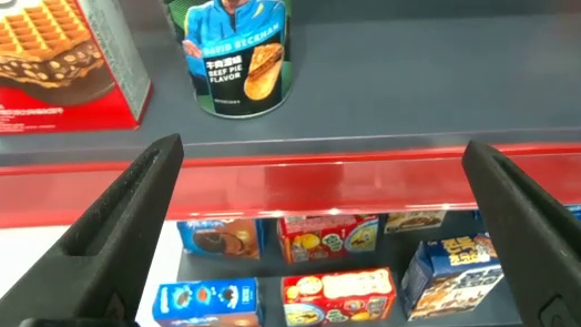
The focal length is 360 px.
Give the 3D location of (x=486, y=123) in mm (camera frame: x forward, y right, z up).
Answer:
(208, 113, 23)

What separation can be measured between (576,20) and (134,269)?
347 mm

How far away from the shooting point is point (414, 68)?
242mm

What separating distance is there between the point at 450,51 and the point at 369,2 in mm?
84

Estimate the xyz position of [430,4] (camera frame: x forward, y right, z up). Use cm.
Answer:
(29.5, 11.4, 12.9)

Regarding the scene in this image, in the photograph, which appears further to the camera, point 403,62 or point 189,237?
point 189,237

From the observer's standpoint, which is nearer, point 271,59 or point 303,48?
point 271,59

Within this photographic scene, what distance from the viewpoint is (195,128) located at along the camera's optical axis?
21.5 centimetres

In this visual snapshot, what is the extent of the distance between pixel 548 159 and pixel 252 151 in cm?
16.6

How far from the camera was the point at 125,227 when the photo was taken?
0.277ft

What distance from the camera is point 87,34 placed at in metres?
0.17

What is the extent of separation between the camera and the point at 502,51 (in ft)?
0.83

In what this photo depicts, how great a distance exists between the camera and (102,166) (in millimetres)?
204

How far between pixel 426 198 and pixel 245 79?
125 mm

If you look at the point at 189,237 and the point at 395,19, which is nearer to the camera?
the point at 395,19

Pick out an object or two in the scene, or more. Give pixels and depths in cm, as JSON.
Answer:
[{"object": "wafer box", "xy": [39, 43], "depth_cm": 17.6}, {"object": "green can", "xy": [235, 33], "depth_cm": 18.5}]

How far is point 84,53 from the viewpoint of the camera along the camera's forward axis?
182 mm

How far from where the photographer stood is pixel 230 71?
0.20m
